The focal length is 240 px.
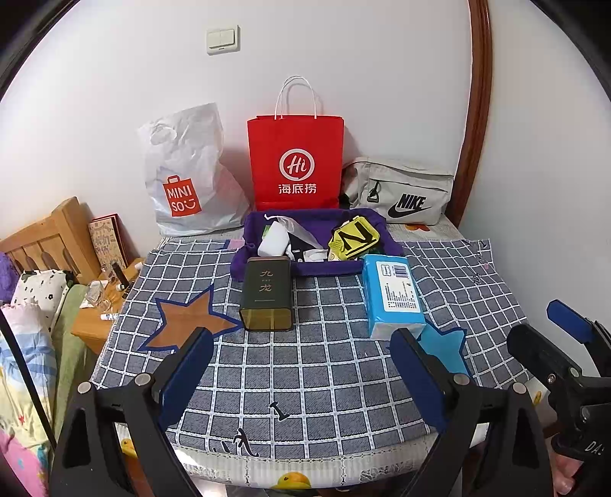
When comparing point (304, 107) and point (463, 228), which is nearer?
point (304, 107)

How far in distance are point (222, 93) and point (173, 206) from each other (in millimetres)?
335

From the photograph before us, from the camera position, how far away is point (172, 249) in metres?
0.523

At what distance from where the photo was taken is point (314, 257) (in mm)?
501

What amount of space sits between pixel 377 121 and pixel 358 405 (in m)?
0.703

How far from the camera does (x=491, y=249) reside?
56.1 cm

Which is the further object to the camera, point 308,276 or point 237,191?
point 237,191

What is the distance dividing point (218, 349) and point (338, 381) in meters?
0.193

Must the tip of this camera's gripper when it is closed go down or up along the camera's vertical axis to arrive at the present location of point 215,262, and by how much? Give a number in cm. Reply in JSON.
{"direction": "up", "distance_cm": 4.3}

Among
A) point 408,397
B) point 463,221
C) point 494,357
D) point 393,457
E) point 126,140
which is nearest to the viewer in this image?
point 393,457

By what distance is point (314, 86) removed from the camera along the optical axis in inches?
19.58

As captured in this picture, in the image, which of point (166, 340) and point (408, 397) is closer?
point (408, 397)

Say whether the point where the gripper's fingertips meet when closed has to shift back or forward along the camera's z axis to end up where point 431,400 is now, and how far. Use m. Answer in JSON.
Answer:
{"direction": "back", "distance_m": 0.064}

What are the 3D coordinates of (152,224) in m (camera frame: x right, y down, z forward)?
(-0.541, -0.148, 0.714)

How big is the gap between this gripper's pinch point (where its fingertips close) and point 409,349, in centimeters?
6.2

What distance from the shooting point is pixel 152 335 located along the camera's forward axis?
345mm

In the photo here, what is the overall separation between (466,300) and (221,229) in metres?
0.608

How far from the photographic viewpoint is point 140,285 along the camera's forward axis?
0.432 meters

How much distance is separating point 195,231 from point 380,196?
500 mm

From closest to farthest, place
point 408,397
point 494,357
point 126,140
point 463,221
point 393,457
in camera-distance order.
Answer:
point 393,457 → point 408,397 → point 494,357 → point 126,140 → point 463,221

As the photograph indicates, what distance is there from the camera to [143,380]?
0.209ft

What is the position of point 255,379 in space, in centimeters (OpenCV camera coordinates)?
(-6.8, 16.5, 30.9)

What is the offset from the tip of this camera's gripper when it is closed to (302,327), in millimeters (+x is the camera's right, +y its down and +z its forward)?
(0, 68, 253)

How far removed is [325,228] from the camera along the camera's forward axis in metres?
0.599

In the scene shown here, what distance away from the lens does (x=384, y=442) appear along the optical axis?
233 mm

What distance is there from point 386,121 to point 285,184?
0.370 metres

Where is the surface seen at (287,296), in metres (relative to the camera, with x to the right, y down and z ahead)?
(-0.022, 0.046, 0.355)
